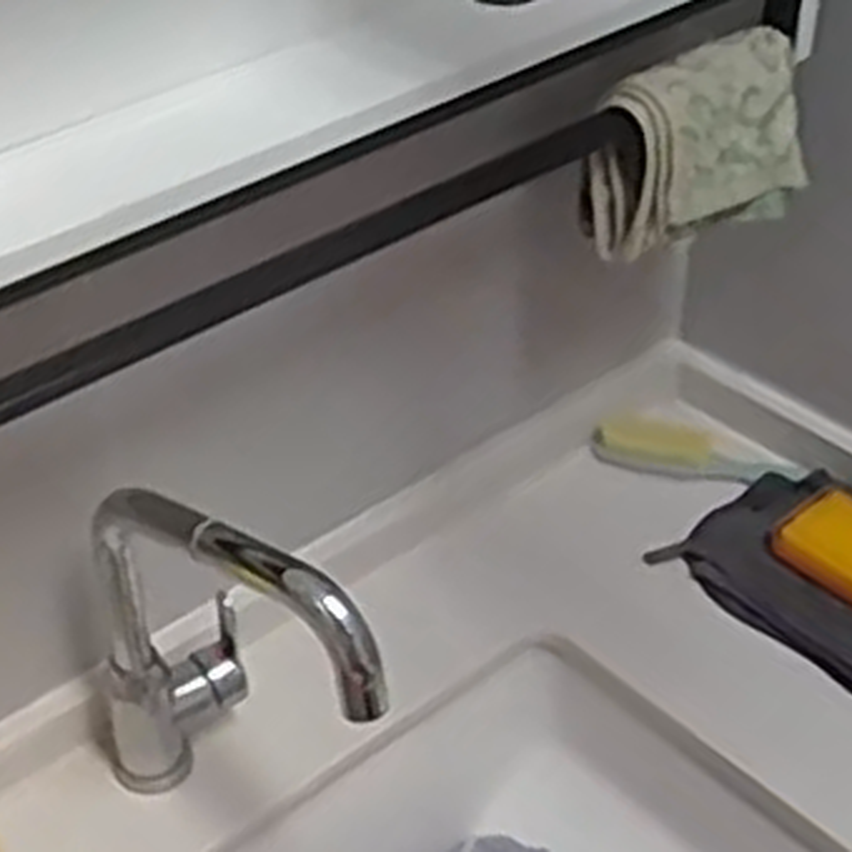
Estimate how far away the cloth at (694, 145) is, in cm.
84.6
